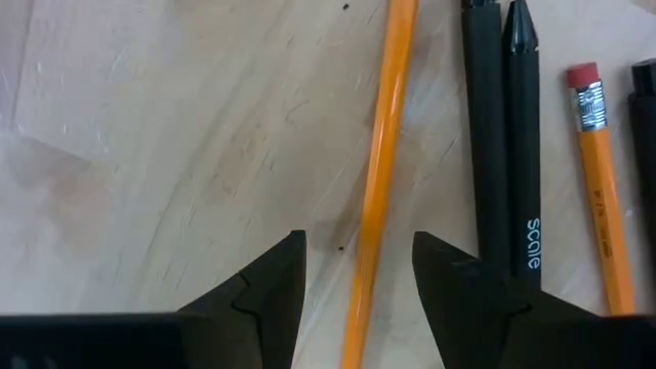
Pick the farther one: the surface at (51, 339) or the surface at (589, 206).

surface at (589, 206)

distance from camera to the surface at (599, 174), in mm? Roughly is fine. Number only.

102

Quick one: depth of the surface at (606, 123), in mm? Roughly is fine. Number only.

98

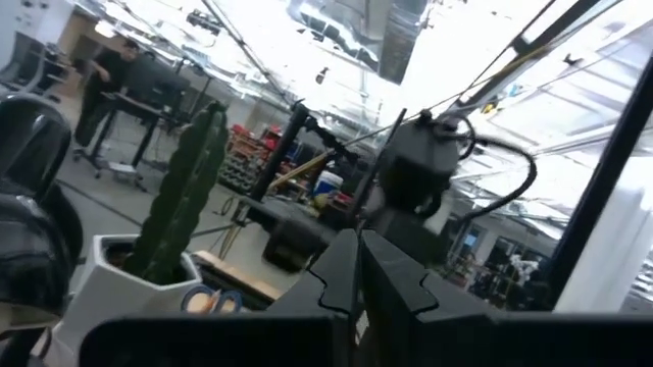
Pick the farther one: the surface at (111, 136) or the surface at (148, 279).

surface at (111, 136)

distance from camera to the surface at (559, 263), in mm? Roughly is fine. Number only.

567

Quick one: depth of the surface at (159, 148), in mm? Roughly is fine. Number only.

4099

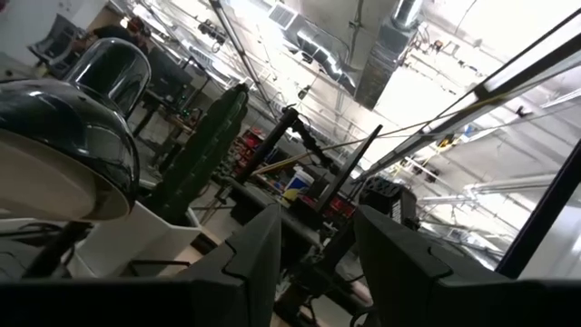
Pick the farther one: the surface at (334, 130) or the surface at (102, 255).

surface at (334, 130)

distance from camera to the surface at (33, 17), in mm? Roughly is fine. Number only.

3846

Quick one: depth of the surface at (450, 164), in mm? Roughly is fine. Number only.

4687

